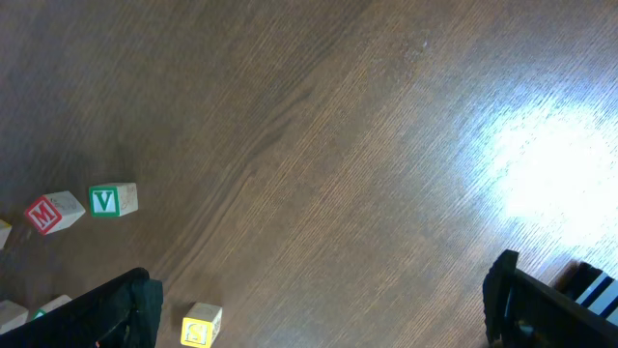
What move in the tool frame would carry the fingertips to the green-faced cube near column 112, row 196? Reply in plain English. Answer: Move 7.5 inches left, 3.0 inches down and 7.6 inches forward.
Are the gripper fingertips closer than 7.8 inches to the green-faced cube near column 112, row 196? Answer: No.
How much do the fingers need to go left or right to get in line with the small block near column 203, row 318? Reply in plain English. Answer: Approximately 4.1 inches left.
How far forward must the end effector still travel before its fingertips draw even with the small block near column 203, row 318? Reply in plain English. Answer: About 6.0 inches.
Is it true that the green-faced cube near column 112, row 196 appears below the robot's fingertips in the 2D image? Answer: No.
